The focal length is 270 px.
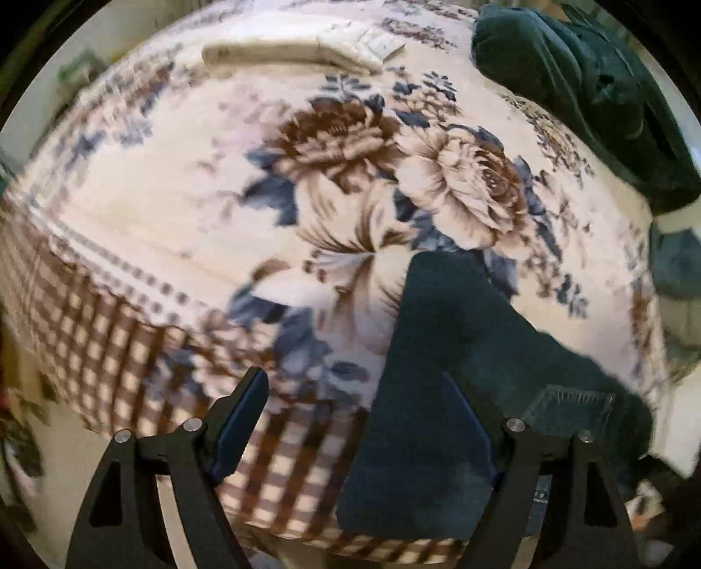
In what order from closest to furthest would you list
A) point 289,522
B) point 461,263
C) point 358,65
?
point 289,522 < point 461,263 < point 358,65

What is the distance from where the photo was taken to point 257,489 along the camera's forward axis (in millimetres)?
158

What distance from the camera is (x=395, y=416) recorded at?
180mm

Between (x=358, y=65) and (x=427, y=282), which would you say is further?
(x=358, y=65)

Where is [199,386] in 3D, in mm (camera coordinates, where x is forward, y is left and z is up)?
(171, 114, -66)

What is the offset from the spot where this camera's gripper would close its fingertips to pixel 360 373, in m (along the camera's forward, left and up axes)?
(0.062, -0.006, -0.021)

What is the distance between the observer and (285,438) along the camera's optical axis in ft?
0.567

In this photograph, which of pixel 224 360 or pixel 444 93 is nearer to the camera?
pixel 224 360

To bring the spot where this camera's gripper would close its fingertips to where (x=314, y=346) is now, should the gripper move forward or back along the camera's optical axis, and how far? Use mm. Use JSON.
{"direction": "forward", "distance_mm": 62}

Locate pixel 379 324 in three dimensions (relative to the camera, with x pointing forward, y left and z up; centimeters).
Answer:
(20.3, -2.0, -2.0)

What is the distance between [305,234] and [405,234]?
3.31 inches

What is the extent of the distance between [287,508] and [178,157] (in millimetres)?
341

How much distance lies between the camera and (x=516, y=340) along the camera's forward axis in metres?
0.206

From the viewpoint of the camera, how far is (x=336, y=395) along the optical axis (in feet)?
0.611

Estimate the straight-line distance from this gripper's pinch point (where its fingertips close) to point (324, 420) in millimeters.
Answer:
76

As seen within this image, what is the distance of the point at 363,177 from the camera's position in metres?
0.231

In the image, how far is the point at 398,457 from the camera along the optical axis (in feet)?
0.556

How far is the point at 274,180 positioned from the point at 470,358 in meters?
0.225

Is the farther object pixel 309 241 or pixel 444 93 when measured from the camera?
pixel 444 93

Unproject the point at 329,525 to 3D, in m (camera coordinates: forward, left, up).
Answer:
(0.158, 0.018, -0.181)

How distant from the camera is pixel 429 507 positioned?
155 mm

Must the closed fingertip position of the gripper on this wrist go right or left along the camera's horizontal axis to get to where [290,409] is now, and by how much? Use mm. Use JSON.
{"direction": "left", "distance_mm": 44}

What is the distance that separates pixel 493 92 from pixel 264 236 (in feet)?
1.539

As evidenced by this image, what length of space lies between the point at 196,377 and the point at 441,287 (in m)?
0.206

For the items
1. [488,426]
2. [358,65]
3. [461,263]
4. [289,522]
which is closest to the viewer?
[488,426]

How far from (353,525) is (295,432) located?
92mm

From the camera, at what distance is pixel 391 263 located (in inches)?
8.48
